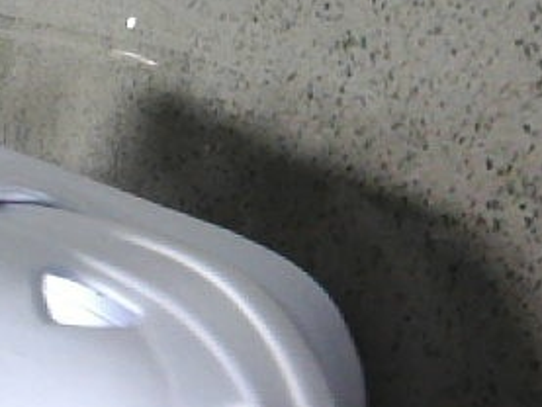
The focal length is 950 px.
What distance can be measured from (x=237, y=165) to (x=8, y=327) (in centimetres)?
11.8

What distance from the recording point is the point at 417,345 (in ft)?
0.761

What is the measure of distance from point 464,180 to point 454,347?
0.039m

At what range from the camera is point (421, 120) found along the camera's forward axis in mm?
240

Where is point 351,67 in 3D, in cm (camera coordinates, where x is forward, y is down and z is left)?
(27.0, -3.8, -2.3)

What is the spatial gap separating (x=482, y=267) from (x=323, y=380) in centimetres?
5.4

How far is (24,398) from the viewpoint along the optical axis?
0.215m

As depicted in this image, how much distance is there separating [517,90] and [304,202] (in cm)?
8.7

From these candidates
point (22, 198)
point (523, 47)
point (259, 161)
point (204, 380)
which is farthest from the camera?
point (259, 161)

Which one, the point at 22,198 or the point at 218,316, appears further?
the point at 22,198

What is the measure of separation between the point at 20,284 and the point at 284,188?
0.312ft

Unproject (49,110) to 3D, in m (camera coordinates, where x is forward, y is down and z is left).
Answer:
(0.504, -0.048, 0.115)

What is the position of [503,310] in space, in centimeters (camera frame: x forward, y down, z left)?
(20.9, 2.3, -5.1)

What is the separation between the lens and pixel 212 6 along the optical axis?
0.351 meters

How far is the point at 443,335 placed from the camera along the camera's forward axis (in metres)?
0.225

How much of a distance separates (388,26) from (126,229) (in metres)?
0.089

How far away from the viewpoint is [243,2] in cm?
33.0

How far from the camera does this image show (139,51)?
40.5cm

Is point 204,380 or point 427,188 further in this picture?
point 427,188

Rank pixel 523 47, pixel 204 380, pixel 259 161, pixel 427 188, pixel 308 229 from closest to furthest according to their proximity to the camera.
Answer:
pixel 204 380 < pixel 523 47 < pixel 427 188 < pixel 308 229 < pixel 259 161

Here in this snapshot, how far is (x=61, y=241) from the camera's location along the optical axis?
22.9 cm

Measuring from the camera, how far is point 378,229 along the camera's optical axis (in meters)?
0.250

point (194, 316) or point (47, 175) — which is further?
point (47, 175)
